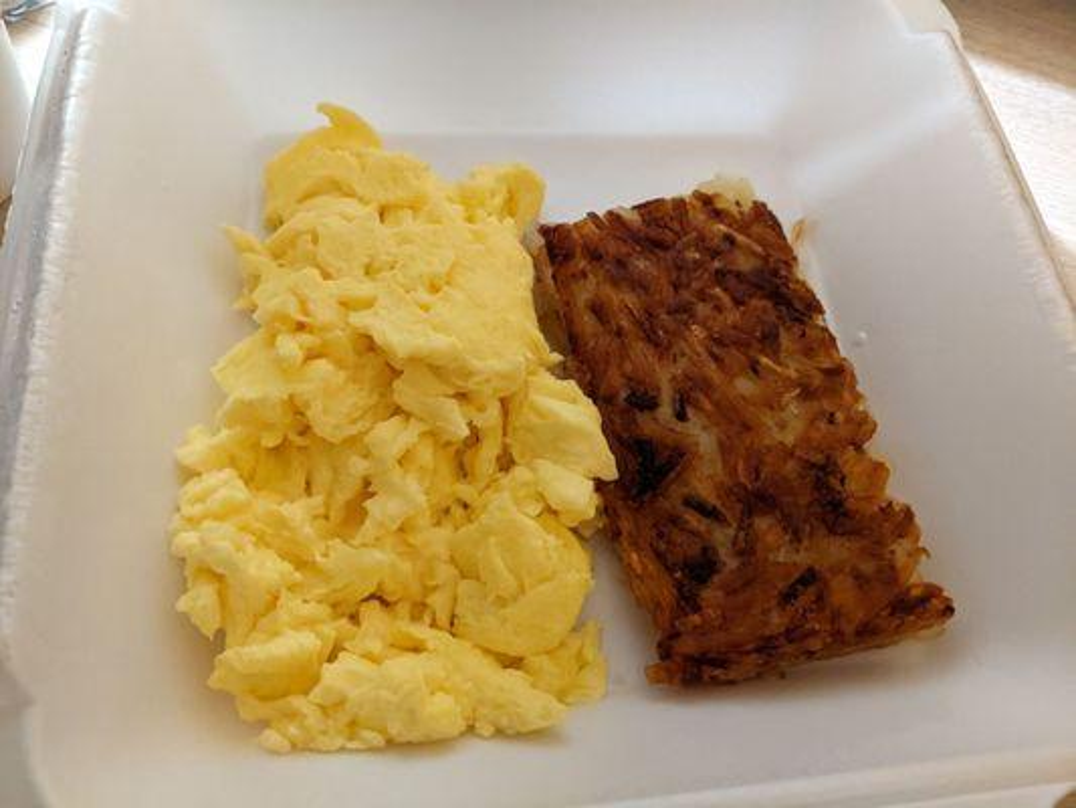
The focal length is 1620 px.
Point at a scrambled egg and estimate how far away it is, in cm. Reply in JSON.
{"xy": [390, 463], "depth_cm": 34.1}
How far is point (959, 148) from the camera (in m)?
0.38
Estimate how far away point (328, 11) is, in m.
0.42
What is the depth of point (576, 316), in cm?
38.0
